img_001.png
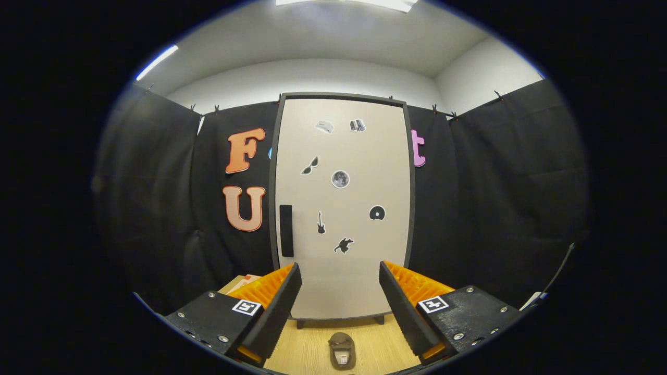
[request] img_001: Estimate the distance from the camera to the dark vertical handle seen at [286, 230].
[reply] 37.5 centimeters
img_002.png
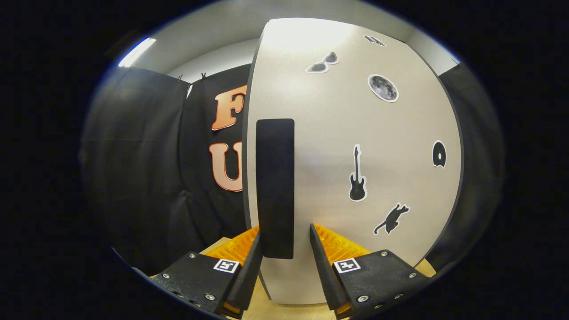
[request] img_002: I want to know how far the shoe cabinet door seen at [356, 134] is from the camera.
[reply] 13.8 centimeters
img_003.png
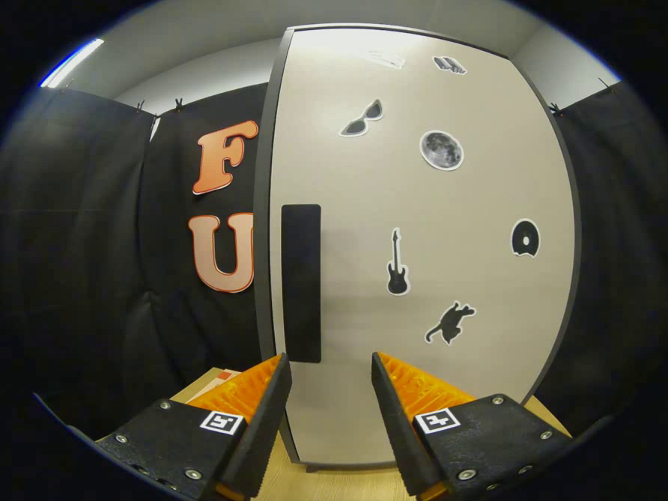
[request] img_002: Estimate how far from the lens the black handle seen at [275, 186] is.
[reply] 12.3 centimeters
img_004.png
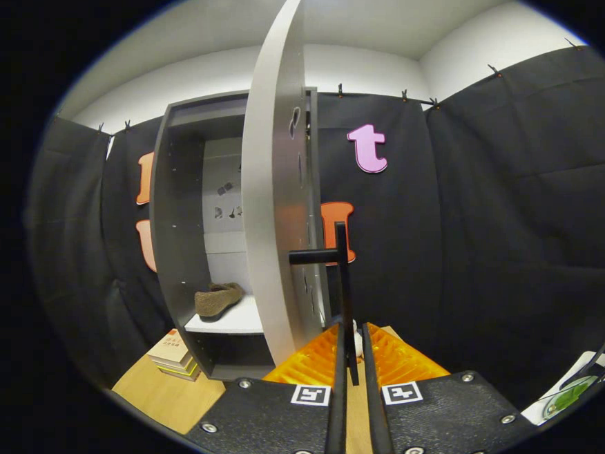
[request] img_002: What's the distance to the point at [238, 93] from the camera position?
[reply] 80.3 centimeters
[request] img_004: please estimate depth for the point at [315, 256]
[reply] 14.0 centimeters
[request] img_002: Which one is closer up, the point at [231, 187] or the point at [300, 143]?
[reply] the point at [300, 143]
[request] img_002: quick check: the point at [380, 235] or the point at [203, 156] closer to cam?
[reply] the point at [380, 235]
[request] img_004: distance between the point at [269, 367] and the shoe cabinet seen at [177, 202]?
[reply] 56.0 centimeters
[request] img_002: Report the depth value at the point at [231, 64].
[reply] 89.5 centimeters
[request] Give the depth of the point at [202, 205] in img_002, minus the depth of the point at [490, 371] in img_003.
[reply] 65.6 centimeters
